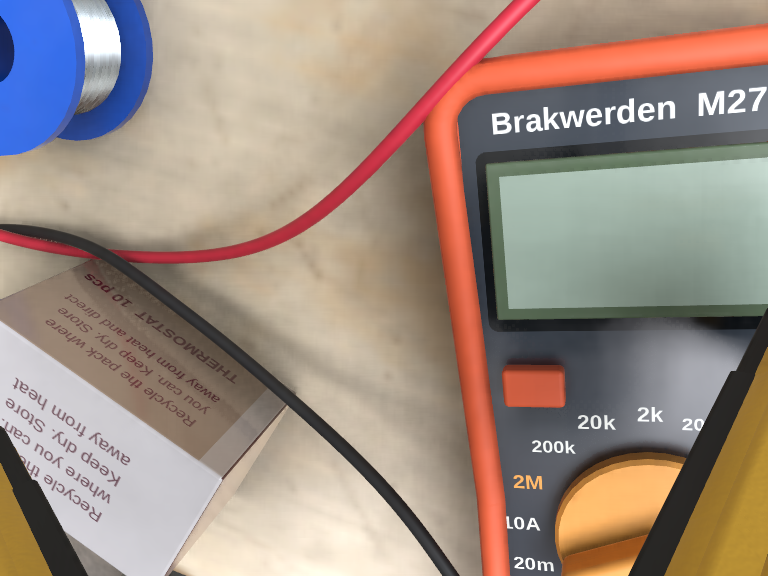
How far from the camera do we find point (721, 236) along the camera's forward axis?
12.9 centimetres

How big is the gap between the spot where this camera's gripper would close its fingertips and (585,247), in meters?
0.051

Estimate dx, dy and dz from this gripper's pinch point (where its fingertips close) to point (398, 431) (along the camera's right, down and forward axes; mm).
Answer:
(3, 17, 87)

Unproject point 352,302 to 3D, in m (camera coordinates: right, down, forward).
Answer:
(-0.008, 0.004, 0.194)

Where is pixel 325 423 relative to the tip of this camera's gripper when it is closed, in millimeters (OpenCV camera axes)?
(-15, 11, 69)

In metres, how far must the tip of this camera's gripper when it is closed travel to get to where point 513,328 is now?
0.042

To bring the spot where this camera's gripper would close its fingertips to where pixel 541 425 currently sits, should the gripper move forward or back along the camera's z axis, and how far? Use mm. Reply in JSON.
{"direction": "forward", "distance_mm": 35}

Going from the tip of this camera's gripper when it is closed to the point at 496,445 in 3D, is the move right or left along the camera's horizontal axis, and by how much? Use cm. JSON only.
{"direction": "right", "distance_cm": 2.3}

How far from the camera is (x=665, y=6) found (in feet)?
0.501

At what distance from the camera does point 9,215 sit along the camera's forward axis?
8.53 inches

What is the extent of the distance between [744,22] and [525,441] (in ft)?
0.318

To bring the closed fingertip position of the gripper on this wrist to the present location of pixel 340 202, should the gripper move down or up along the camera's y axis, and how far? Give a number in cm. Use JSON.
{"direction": "up", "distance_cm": 4.1}

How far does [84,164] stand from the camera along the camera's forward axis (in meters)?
0.204

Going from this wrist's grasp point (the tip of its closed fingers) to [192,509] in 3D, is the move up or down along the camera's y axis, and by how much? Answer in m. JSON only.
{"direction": "down", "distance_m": 0.029}

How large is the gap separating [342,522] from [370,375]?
0.165 feet

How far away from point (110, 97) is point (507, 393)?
0.128m

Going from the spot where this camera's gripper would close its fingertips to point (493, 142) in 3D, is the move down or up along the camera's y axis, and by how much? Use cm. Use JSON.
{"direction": "up", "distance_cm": 5.0}

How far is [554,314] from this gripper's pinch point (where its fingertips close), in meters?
0.045

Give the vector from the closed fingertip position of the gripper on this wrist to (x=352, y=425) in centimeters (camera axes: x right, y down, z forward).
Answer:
(-0.9, 1.6, 9.1)

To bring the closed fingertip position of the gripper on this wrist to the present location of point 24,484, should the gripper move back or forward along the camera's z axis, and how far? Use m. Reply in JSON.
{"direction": "back", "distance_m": 0.019}
